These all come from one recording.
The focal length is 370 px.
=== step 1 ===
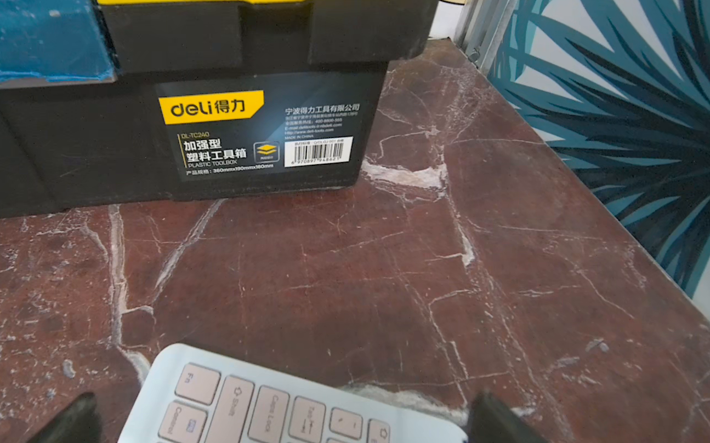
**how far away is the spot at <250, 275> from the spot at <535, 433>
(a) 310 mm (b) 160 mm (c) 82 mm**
(b)

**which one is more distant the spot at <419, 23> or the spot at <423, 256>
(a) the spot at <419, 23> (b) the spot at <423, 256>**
(b)

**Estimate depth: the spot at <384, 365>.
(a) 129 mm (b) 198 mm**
(b)

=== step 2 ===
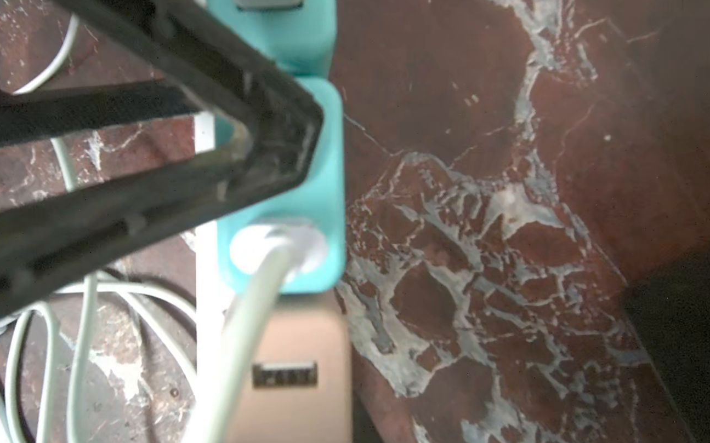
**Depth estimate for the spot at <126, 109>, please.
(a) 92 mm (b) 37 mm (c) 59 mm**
(a)

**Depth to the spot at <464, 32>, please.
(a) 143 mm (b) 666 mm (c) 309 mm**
(a)

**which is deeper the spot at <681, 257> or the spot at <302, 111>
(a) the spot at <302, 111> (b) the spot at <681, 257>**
(b)

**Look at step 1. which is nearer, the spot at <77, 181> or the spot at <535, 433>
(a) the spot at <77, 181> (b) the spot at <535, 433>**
(b)

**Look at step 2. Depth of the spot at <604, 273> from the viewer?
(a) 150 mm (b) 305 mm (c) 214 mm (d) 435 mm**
(a)

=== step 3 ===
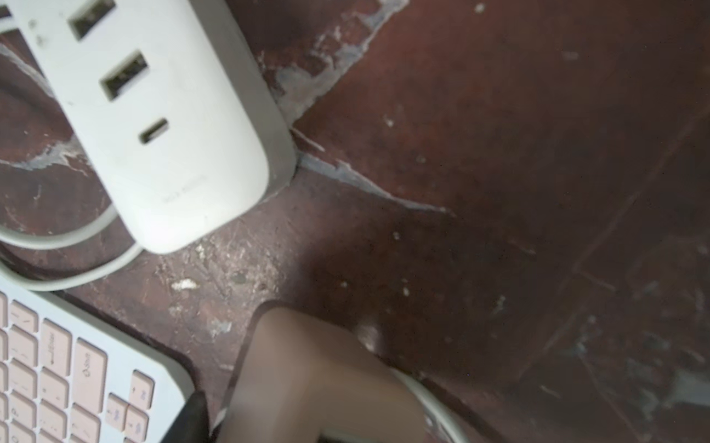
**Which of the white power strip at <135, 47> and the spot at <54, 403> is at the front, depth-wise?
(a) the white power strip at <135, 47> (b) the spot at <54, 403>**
(a)

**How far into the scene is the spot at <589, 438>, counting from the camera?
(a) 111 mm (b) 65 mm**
(a)

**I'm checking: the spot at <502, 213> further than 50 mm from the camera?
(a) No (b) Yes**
(b)

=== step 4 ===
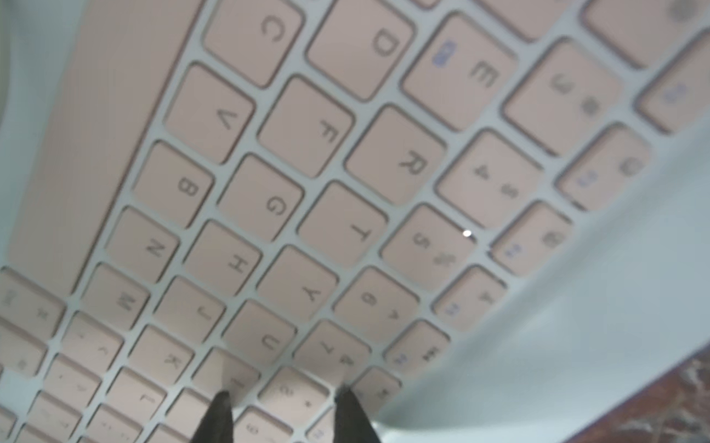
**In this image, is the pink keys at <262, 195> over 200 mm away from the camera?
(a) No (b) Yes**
(a)

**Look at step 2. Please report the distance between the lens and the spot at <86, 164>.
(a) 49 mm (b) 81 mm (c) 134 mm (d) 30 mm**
(c)

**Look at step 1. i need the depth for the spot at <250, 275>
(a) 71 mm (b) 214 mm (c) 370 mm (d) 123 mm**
(b)

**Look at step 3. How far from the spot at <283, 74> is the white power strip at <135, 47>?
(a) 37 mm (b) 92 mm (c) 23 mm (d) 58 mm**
(a)

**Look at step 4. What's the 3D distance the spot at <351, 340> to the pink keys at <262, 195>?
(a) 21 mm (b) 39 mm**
(b)

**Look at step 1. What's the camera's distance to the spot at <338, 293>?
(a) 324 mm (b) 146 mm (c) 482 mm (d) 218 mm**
(d)

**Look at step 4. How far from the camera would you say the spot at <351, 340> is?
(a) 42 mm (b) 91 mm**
(b)

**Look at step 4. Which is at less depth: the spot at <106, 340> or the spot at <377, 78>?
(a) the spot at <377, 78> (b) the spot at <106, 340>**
(a)

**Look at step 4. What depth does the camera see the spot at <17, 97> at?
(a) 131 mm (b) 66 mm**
(b)

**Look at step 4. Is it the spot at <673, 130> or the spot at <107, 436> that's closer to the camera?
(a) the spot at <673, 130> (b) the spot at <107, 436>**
(a)

